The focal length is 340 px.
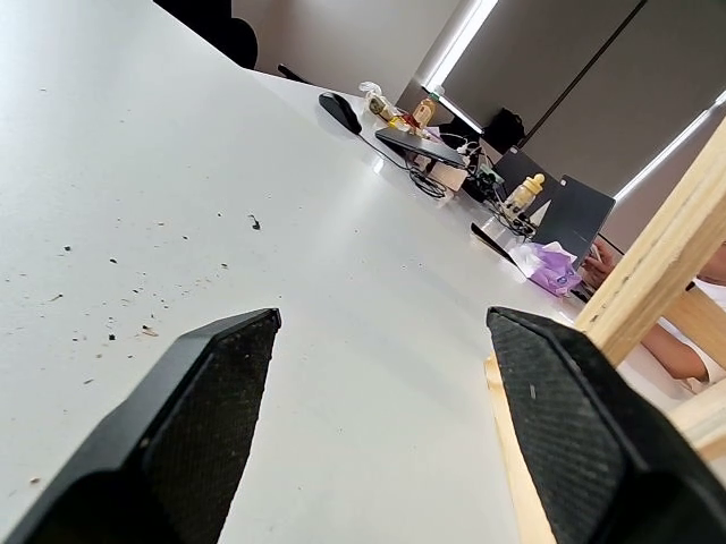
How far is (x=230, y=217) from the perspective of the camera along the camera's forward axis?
8.81 inches

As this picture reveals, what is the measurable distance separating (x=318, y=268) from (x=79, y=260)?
0.13 metres

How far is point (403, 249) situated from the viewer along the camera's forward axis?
377 mm

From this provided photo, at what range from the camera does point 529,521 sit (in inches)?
7.21

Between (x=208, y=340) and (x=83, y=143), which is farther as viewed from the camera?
(x=83, y=143)

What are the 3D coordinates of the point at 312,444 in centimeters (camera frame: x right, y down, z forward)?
(-2.6, 6.3, 14.4)

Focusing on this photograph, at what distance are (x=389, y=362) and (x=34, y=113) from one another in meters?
0.24

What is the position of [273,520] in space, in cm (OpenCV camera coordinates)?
(-3.4, 7.5, 11.4)

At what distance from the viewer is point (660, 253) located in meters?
0.19

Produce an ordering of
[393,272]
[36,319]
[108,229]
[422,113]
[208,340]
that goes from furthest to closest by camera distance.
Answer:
[422,113] → [393,272] → [108,229] → [36,319] → [208,340]

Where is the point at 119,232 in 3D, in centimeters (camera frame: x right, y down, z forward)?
(-12.0, -2.9, 16.2)

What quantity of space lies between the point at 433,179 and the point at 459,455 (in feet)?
2.69

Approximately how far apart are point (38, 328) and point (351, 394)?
12.5 cm

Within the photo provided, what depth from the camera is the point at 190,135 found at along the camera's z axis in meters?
0.27

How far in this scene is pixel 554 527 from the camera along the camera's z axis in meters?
0.07

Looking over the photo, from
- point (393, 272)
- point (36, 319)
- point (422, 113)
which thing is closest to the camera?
point (36, 319)

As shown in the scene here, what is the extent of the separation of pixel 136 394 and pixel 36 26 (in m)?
0.35

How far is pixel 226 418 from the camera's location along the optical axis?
7.1 cm

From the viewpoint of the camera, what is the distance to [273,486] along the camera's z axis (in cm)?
12.2

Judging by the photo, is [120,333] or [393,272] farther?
[393,272]

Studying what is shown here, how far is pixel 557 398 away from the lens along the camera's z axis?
6.5cm

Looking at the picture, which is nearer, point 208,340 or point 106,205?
point 208,340

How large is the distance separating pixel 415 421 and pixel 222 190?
0.651ft
